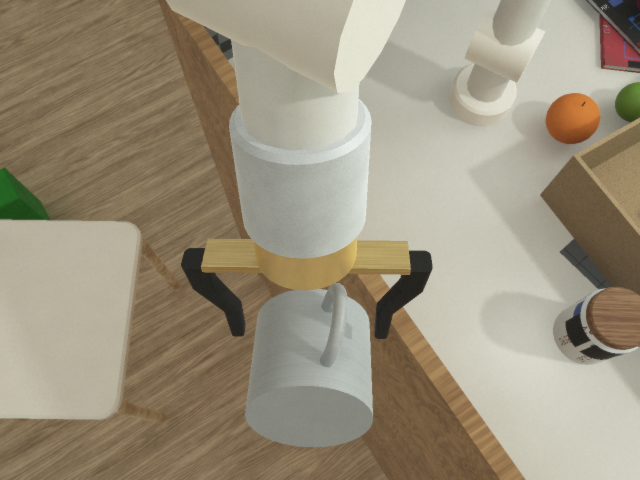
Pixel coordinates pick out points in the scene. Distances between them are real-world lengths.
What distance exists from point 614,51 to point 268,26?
0.901 meters

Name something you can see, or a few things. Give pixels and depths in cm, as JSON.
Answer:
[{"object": "mug", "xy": [309, 373], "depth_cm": 38.9}]

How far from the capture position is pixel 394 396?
0.805m

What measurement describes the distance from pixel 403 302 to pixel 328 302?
0.225 ft

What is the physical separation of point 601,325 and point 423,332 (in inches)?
8.59

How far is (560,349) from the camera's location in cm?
77.0

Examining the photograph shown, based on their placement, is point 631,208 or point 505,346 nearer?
point 505,346

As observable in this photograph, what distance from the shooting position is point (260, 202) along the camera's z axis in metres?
0.284

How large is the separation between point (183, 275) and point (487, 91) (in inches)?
46.86

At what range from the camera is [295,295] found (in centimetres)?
43.8

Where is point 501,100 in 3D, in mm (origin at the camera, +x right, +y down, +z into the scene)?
(272, -209, 874)

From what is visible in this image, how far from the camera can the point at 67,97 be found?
2.005 metres

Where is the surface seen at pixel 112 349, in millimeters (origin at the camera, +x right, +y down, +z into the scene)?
(-443, 234, 1247)

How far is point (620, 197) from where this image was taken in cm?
85.4

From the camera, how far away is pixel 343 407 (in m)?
0.402

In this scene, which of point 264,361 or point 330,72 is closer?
point 330,72

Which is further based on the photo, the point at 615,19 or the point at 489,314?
the point at 615,19

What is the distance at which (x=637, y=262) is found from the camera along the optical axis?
0.736 meters
